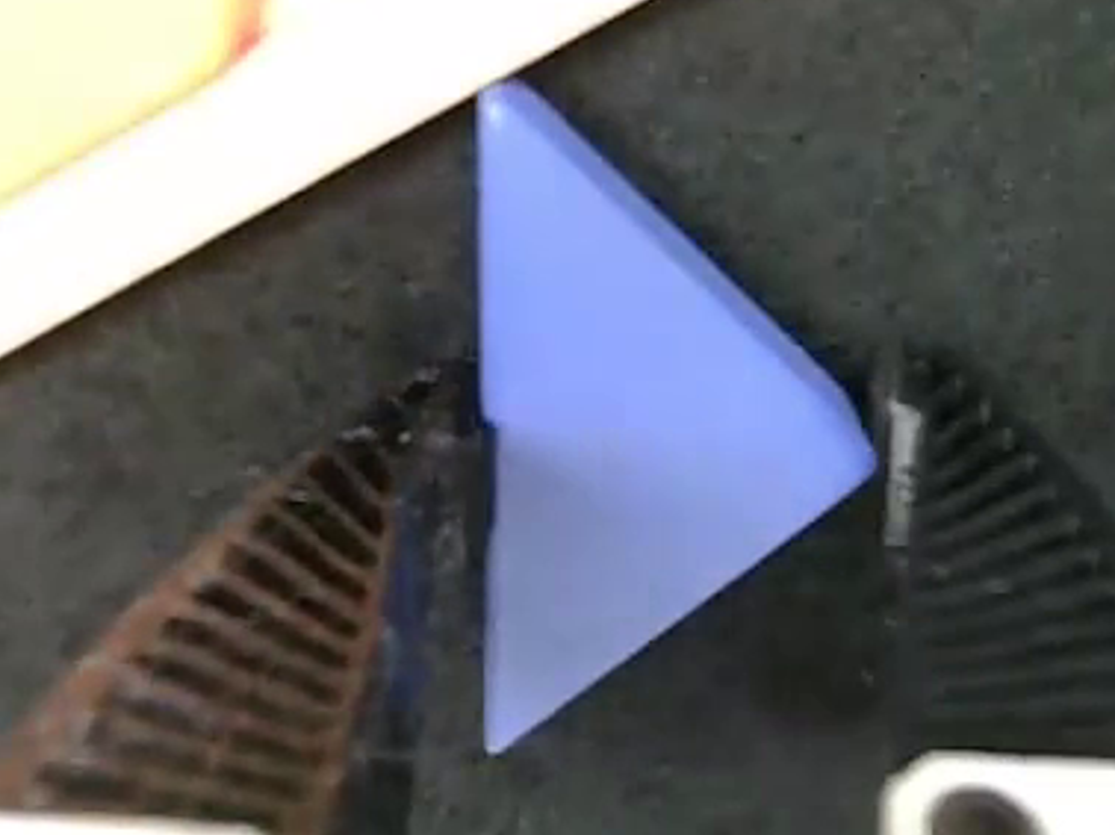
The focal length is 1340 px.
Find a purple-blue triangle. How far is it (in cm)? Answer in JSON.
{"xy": [671, 438], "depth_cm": 11.8}
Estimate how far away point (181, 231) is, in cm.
10.7
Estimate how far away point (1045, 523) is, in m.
0.102
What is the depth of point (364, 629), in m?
0.094
